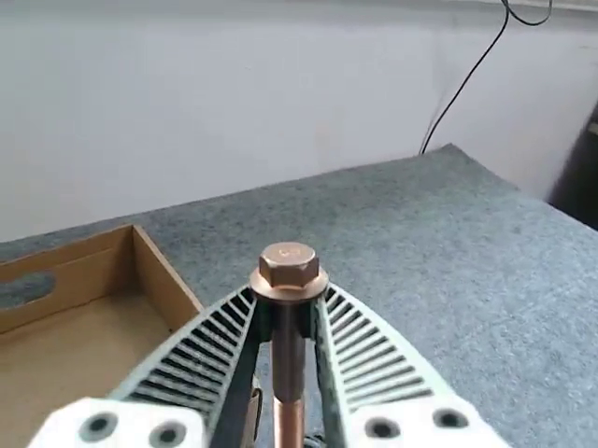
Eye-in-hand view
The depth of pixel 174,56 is 0.509 m.
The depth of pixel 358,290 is 0.466 m.
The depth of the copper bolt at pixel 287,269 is 0.116 m.
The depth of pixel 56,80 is 0.461 m.
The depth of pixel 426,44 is 0.685 m.
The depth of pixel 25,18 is 0.420 m.
